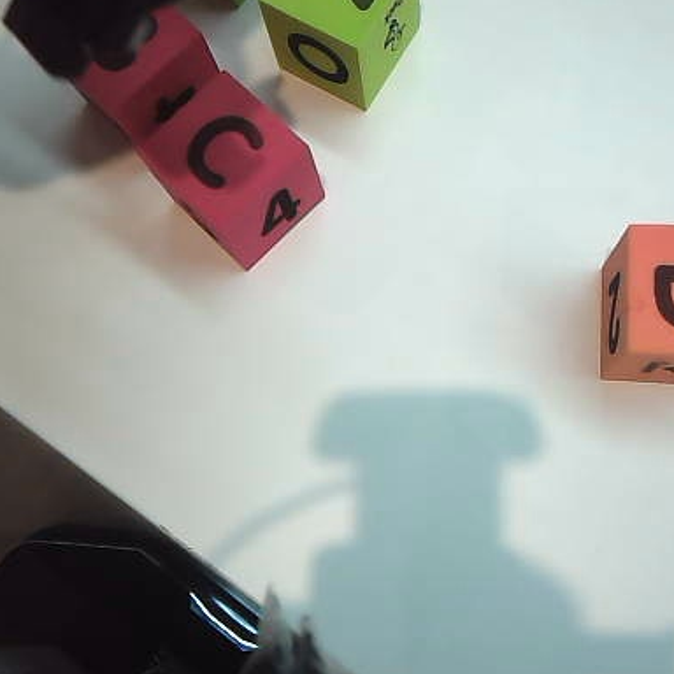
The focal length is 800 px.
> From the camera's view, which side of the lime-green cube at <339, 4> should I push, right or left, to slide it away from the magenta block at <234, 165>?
left
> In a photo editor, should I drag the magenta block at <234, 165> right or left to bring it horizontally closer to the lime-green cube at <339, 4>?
right
